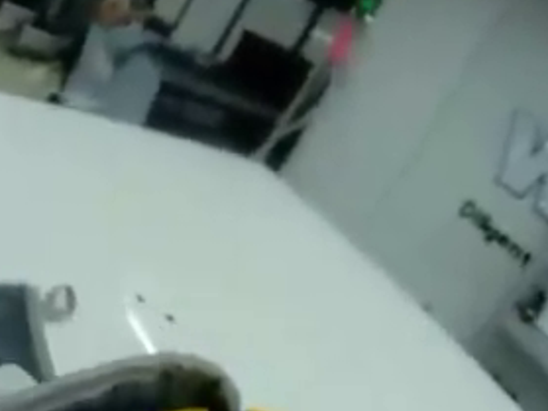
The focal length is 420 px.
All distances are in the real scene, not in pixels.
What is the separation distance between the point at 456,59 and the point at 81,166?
7.580ft

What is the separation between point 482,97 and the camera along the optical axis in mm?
2124

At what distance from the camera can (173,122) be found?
231.9 centimetres

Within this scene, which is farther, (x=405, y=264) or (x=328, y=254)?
(x=405, y=264)

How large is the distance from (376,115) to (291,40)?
162.0 cm

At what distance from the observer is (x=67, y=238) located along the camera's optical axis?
1.205 ft

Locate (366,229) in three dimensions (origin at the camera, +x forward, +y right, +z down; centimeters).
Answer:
(249.2, 56.3, 14.0)

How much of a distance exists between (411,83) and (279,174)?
1.077 metres

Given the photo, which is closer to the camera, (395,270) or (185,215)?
(185,215)

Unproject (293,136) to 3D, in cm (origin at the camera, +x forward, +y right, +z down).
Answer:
(282.0, 13.9, -46.7)

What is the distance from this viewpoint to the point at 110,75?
2.233 m

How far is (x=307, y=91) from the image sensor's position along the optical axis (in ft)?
9.099

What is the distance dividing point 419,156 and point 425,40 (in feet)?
2.389

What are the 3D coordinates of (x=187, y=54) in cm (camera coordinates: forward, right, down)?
(263.2, -55.7, -102.3)

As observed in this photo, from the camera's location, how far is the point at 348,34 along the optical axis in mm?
2624

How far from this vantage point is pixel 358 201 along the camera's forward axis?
8.285 feet

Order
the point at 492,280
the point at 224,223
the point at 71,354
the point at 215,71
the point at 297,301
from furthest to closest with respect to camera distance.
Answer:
1. the point at 215,71
2. the point at 492,280
3. the point at 224,223
4. the point at 297,301
5. the point at 71,354

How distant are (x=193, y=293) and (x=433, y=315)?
2.157 m

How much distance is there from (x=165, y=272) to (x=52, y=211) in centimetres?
13.8

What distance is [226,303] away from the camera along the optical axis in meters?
0.431

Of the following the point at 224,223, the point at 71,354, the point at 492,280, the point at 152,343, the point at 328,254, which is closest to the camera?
the point at 71,354

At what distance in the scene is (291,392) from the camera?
357 millimetres
